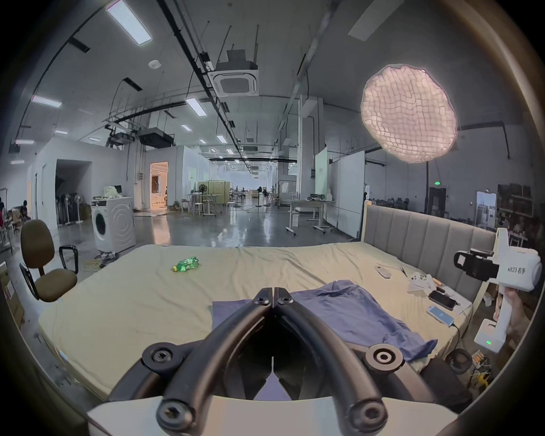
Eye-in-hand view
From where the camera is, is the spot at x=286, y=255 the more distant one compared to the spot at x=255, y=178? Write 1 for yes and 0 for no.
0

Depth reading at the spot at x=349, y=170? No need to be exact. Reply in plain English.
From the viewpoint of this photo, the spot at x=349, y=170 is 11 feet away.

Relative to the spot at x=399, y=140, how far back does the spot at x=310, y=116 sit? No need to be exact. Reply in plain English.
From the camera, the spot at x=310, y=116 is more distant than the spot at x=399, y=140 by 16 feet.

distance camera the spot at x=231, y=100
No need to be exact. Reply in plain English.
Along the camera's viewing axis, the spot at x=231, y=100 is 19 feet out.

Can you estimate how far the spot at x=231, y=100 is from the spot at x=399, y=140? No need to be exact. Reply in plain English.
The Euclidean distance from the spot at x=399, y=140 to the spot at x=231, y=100 measures 23 feet.

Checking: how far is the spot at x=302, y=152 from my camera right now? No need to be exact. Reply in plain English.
The camera's distance to the spot at x=302, y=152 comes out to 20 feet.

